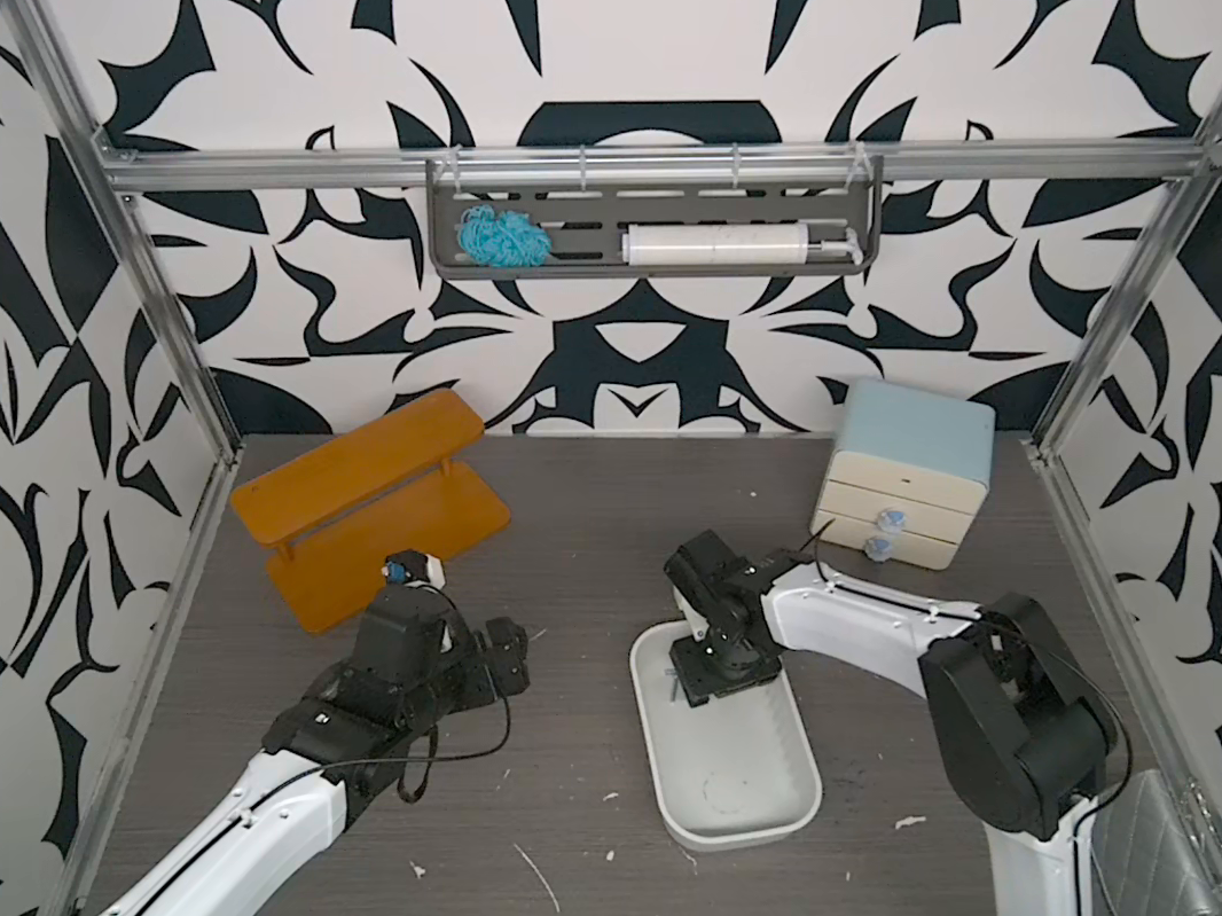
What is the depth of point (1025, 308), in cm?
110.8
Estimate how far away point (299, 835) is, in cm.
52.9
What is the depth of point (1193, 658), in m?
0.984
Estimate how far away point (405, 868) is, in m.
0.854
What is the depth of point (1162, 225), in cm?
99.2
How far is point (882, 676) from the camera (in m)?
0.627
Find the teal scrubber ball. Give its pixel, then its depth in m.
(488, 233), 0.921 m
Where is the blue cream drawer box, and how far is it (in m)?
(907, 471), 0.986 m
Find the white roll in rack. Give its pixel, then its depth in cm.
(641, 244), 91.7 cm
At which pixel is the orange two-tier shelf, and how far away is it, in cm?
(336, 515), 96.1 cm
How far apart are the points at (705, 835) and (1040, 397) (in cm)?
81.0
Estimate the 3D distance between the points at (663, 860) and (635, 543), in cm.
39.8
